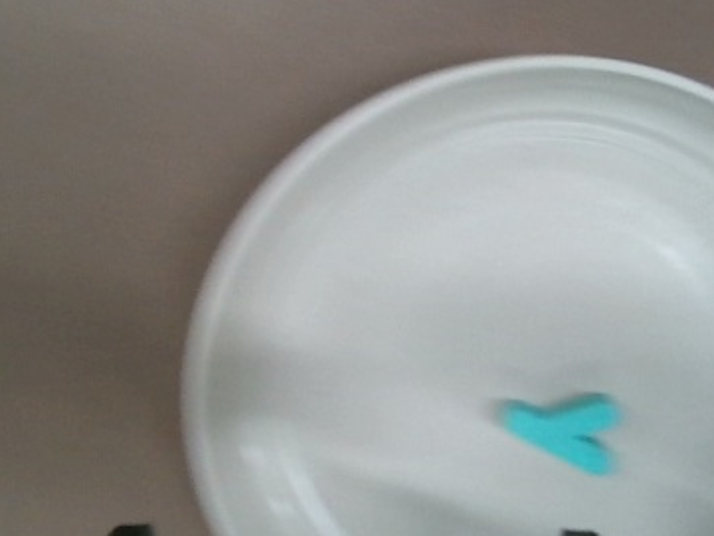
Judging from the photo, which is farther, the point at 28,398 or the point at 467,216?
the point at 28,398

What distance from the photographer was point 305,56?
0.22m

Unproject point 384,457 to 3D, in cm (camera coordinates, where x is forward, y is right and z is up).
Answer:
(23.5, 0.9, -5.8)

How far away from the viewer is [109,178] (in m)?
0.24

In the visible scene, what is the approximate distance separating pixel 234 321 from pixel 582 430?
0.347ft

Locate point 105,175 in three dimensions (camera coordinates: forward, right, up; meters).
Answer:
(0.237, -0.075, 0.028)

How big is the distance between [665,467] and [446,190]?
10.6cm

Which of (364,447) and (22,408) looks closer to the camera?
(364,447)

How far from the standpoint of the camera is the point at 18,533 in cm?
26.6

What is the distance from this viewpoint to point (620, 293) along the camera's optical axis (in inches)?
8.49

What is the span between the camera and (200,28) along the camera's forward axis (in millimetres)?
224

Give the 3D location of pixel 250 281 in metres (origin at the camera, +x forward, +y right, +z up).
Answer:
(0.217, -0.029, -0.004)

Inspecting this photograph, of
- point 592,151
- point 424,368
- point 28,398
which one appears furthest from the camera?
point 28,398

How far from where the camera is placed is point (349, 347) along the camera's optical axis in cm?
22.9

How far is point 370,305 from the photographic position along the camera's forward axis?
226 mm

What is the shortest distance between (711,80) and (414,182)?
0.09 meters

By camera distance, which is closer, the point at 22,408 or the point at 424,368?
the point at 424,368

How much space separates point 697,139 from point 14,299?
0.686ft

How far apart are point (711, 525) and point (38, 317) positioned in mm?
218

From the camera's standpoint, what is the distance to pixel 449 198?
0.710 feet

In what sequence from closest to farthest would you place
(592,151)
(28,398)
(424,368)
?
(592,151) → (424,368) → (28,398)

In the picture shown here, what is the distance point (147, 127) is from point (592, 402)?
0.507 ft

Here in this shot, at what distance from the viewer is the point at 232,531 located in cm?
22.9
